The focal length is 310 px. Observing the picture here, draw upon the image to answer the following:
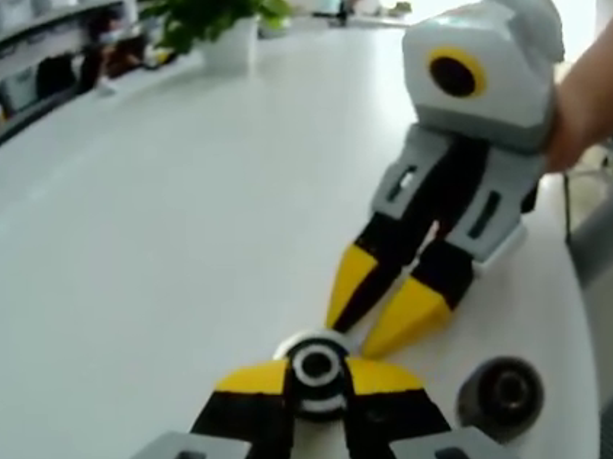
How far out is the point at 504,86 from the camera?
0.322 ft

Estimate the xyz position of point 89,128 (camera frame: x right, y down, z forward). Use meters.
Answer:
(-0.421, -0.190, 0.467)

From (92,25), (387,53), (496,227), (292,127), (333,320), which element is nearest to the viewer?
(496,227)

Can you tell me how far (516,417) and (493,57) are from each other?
0.15m

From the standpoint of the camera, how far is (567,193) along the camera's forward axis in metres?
0.20

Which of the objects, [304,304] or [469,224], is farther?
[304,304]

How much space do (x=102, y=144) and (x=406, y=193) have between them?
45.1 centimetres

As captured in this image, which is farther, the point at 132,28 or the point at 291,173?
the point at 132,28

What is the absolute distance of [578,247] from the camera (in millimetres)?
180

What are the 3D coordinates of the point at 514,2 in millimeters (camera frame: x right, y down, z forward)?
(89, -97, 82)

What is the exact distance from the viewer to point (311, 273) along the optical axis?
0.619 ft

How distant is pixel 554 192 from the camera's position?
9.42 inches

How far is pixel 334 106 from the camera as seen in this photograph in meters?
0.41

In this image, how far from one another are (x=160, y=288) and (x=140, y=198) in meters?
0.12

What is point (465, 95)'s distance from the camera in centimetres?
11.5

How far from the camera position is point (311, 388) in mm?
114

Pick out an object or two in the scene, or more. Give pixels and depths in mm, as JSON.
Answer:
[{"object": "wheel", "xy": [317, 363], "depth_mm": 125}]

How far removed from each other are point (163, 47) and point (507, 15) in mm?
735
